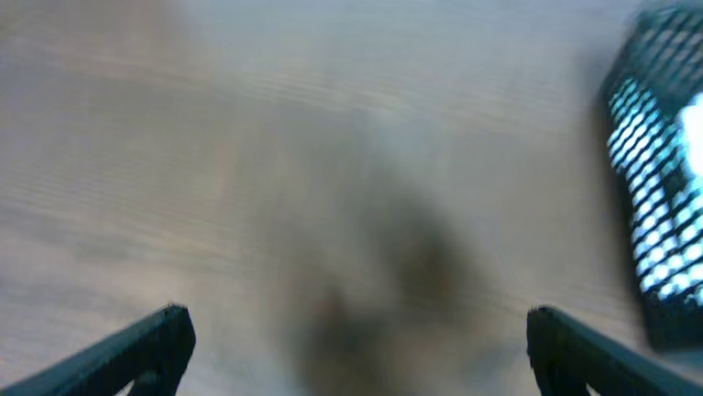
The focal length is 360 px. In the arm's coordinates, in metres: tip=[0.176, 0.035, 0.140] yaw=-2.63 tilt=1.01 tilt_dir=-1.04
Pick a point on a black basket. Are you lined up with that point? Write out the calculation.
Black basket: at (667, 271)
Where the gripper would land if lowered straight down: (356, 378)
Gap right in the image ≈ 0.206 m
Gap up in the image ≈ 0.063 m
Image right, in the arm's axes = (cos(yaw), sin(yaw)) = (cos(-2.63), sin(-2.63)) = (-0.872, -0.490)
Image up, in the arm's axes = (-sin(yaw), cos(yaw)) = (0.490, -0.872)
Move = gap right * image right + gap up * image up = 0.206 * (-0.872, -0.490) + 0.063 * (0.490, -0.872) = (-0.149, -0.156) m
Goal = tip + move = (0.176, 0.035) + (-0.149, -0.156) = (0.027, -0.121) m
Length of the move = sqrt((-0.149)^2 + (-0.156)^2) = 0.216 m
Lined up (within 0.02 m)? 0.216 >= 0.02, so no
